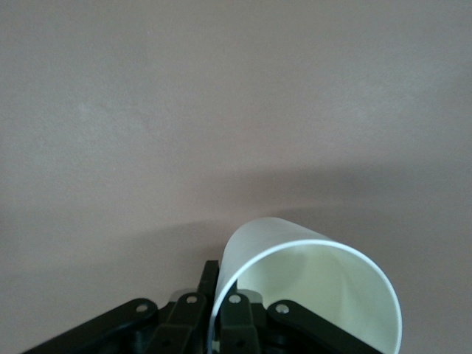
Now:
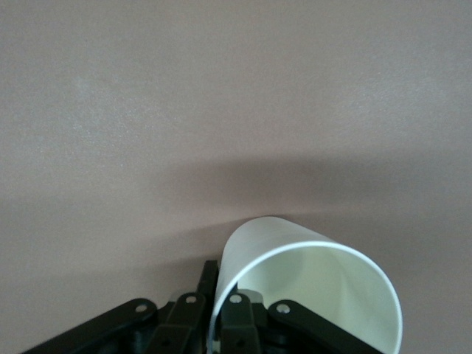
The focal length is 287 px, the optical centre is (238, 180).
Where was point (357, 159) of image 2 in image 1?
[295, 163]
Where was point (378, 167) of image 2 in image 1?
[312, 170]
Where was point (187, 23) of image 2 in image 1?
[163, 62]
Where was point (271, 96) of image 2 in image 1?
[228, 116]
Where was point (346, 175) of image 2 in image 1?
[287, 176]
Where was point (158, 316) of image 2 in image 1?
on the gripper
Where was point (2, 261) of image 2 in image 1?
[24, 242]
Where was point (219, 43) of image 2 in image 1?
[187, 77]
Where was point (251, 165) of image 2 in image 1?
[213, 168]
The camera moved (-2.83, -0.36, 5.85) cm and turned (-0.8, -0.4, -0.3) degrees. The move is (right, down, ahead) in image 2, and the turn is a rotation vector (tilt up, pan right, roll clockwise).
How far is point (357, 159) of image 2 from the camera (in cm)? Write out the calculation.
Match in image 1: (295, 163)
Lens distortion: small
Without the rotation = (295, 163) rotated by (0.8, 0.4, 0.3) degrees = (297, 159)
Disparity in x = 297 − 357 = -60 px
Pixels from centre = 297 − 238 = 59 px
Depth = (focal length × move right − pixels from centre × move ahead) / disparity = (287 × (-2.83) − 59 × 5.85) / (-60) = (-812.21 − 345.15) / (-60) = -1157.36 / (-60) = 19.3 cm
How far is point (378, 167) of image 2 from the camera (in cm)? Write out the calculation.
Match in image 1: (312, 170)
Lens distortion: small
Without the rotation = (312, 170) rotated by (0.8, 0.4, 0.3) degrees = (314, 166)
Disparity in x = 314 − 378 = -64 px
Pixels from centre = 314 − 238 = 76 px
Depth = (focal length × move right − pixels from centre × move ahead) / disparity = (287 × (-2.83) − 76 × 5.85) / (-64) = (-812.21 − 444.6) / (-64) = -1256.81 / (-64) = 19.6 cm
